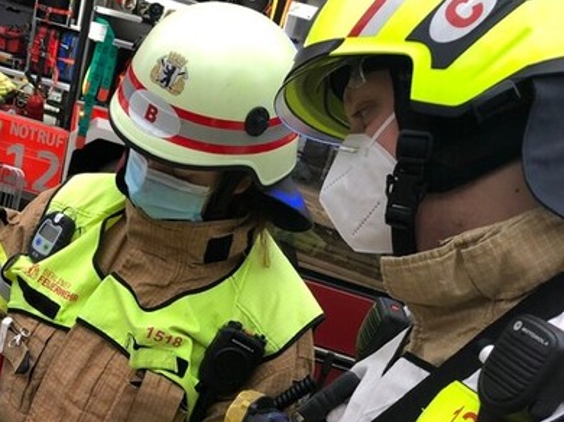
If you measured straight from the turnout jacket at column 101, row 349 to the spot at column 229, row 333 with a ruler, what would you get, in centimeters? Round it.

approx. 15 cm

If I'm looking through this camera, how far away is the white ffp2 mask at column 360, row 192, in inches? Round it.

approx. 41 in

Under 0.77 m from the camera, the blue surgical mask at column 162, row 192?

nope

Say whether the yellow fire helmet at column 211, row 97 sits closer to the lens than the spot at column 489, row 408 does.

nope

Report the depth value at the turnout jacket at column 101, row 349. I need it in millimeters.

approx. 1298 mm

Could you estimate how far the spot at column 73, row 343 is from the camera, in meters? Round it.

approx. 1.30 m

